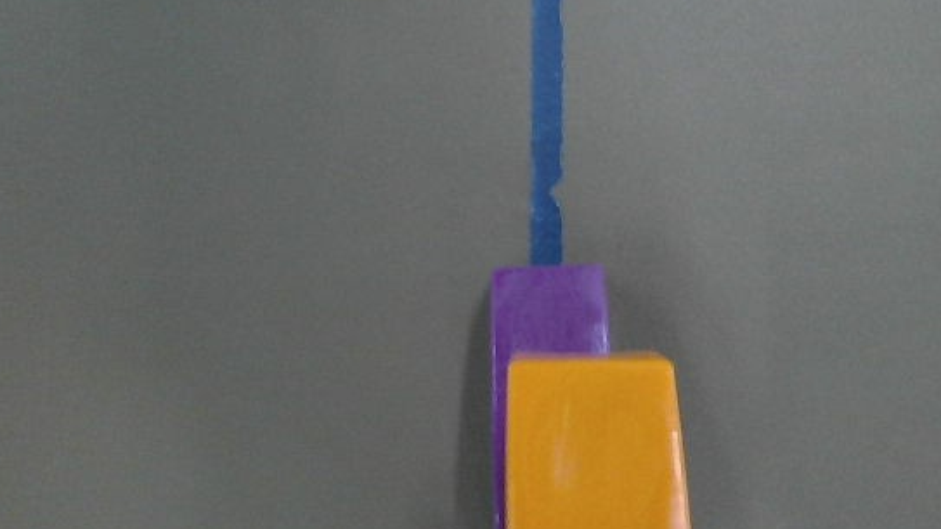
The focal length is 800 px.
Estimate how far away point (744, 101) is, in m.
0.246
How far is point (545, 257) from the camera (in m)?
0.241
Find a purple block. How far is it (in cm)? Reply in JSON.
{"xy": [548, 309], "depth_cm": 21.3}
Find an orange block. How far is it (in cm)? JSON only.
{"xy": [598, 496], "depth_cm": 15.4}
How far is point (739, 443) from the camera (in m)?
0.233
